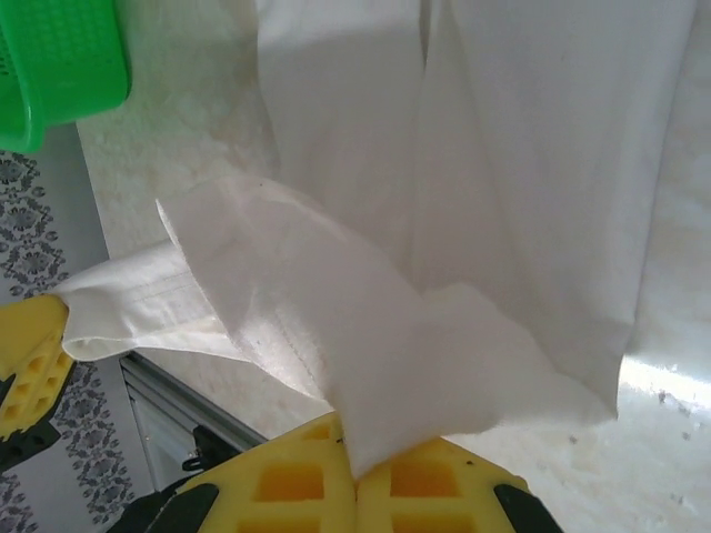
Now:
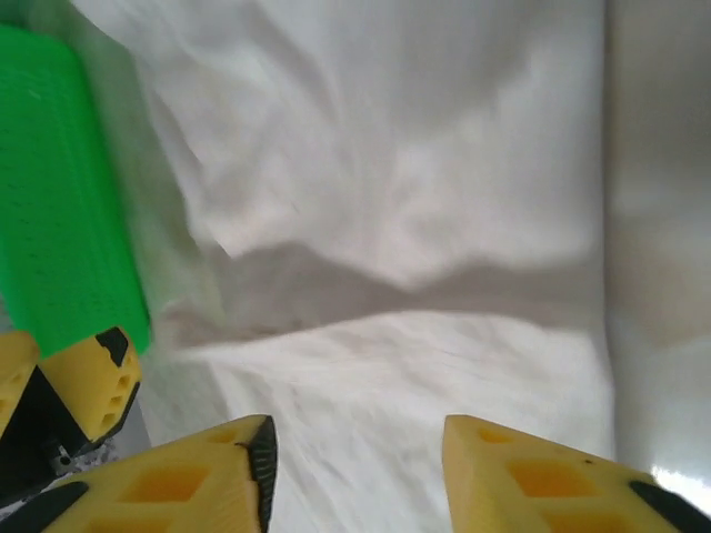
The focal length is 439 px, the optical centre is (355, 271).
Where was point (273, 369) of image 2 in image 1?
[307, 18]
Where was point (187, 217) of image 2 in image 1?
out of view
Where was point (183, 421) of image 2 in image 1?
[162, 186]
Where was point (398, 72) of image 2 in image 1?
out of view
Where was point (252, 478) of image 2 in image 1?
on the gripper
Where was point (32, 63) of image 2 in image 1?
out of view
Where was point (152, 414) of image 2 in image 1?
[115, 208]
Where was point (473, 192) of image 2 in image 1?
out of view
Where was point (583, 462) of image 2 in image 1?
on the gripper
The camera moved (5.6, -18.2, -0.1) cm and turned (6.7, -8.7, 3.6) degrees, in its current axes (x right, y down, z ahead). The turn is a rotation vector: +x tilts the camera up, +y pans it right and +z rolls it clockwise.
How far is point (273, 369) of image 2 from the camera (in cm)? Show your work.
Match in image 1: (307, 18)
Lens distortion: small
With the camera's turn undone = (307, 18) rotated by (-6.7, 8.7, -3.6) degrees = (361, 85)
Parallax in y = 85 - 369 = -284 px
Pixels from centre = 85 - 271 = -186 px
Depth = (focal length · move down - pixels from centre · move ahead) / parallax = (439 · (-18.2) - (-186) · (-0.1)) / (-284) = (-7989.8 - 18.6) / (-284) = -8008.4 / (-284) = 28.2 cm
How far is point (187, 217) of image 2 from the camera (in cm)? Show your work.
Match in image 1: out of view, so can't triangulate
Depth ≈ 31.2 cm
